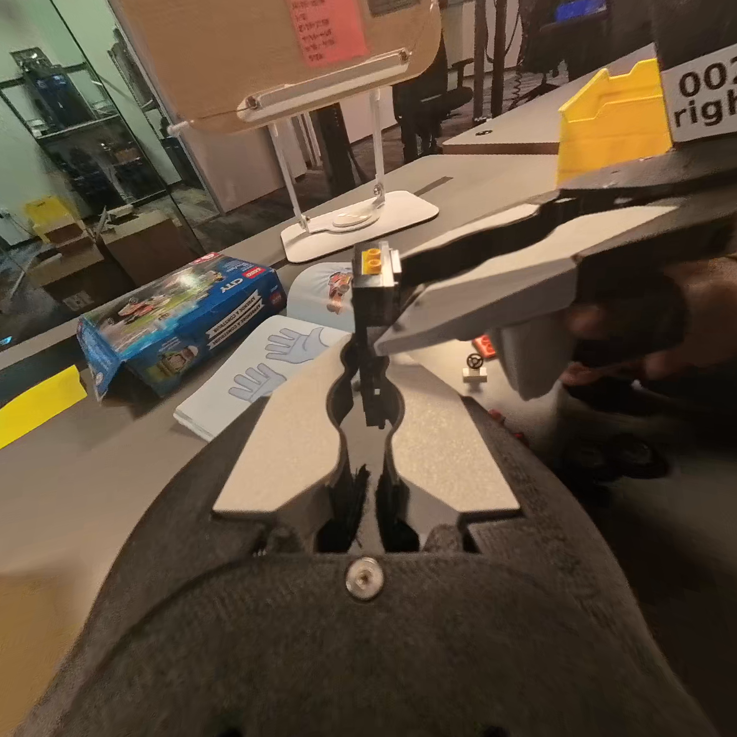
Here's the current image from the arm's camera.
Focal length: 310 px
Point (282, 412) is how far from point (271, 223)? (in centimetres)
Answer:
326.2cm.
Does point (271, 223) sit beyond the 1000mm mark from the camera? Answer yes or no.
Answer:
Yes.
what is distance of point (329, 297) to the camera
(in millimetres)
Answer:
288mm.
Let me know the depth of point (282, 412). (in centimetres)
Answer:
8.9cm.
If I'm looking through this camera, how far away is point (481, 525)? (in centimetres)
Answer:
6.2cm.
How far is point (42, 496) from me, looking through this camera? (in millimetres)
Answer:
226mm.
